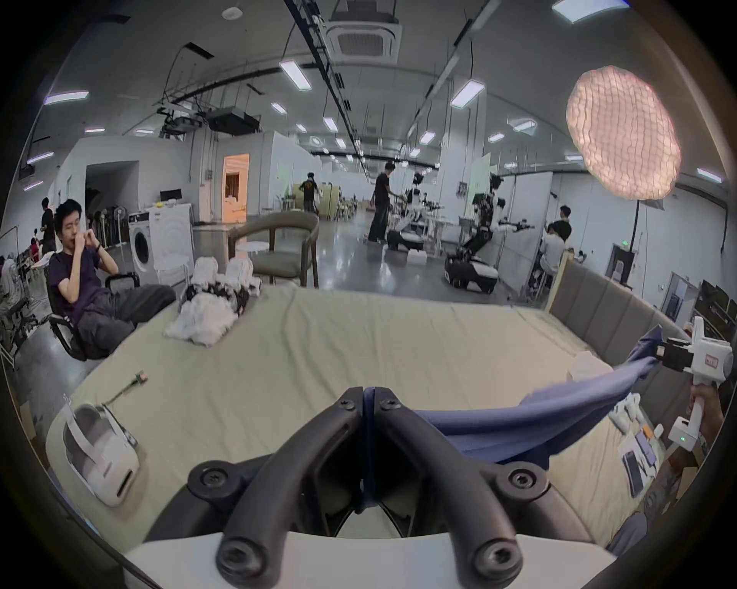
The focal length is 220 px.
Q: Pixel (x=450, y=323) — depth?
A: 83.9 cm.
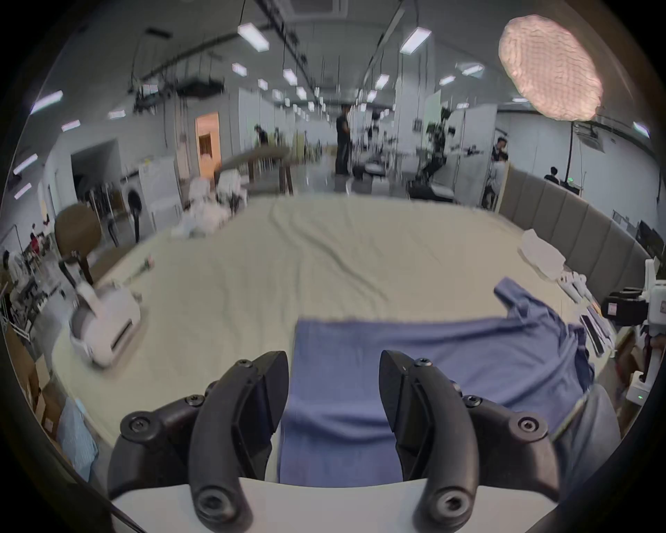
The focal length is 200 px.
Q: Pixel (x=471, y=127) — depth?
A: 214.1 cm.
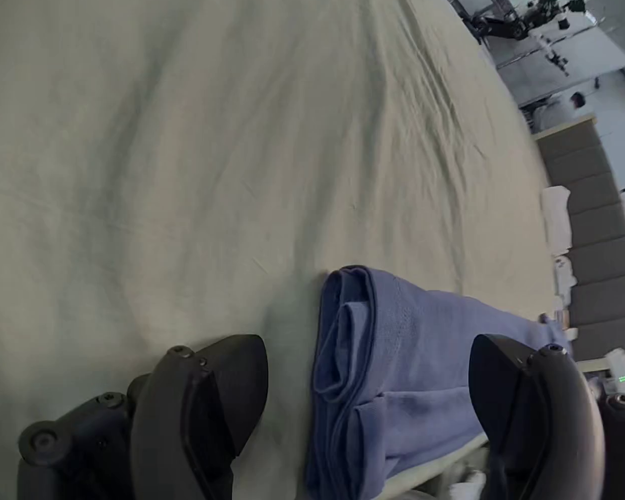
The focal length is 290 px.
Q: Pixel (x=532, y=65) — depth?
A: 210.1 cm.
